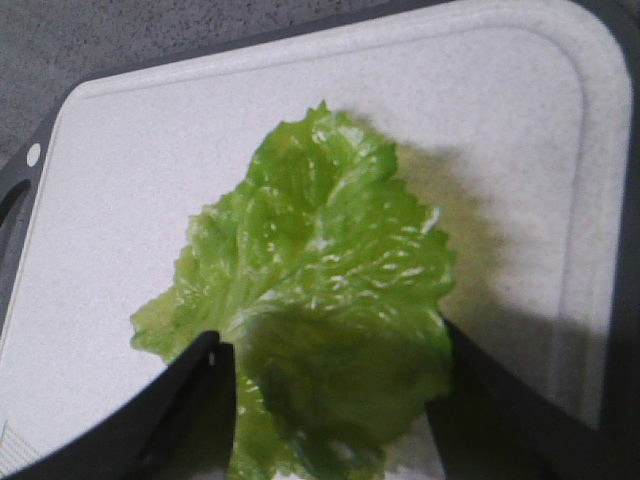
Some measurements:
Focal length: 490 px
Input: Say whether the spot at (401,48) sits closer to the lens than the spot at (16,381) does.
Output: Yes
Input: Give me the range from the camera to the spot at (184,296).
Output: Roughly 17.6cm
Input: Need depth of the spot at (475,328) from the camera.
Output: Roughly 12.5cm
